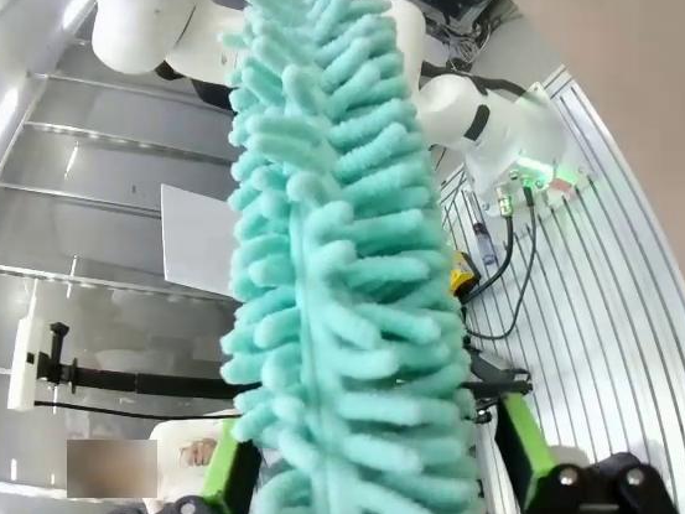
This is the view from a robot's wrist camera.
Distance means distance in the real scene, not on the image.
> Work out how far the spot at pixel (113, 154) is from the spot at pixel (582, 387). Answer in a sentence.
A string stretched from the spot at pixel (113, 154) to the spot at pixel (582, 387) would measure 302.4 centimeters.
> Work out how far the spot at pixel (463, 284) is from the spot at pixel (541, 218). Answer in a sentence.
A string stretched from the spot at pixel (463, 284) to the spot at pixel (541, 218) would measure 20.2 centimeters.
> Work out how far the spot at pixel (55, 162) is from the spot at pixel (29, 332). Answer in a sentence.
A string stretched from the spot at pixel (55, 162) to the spot at pixel (29, 332) would measure 284.0 centimeters.
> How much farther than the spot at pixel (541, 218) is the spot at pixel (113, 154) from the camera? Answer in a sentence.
The offset in depth of the spot at pixel (113, 154) relative to the spot at pixel (541, 218) is 201.1 centimeters.
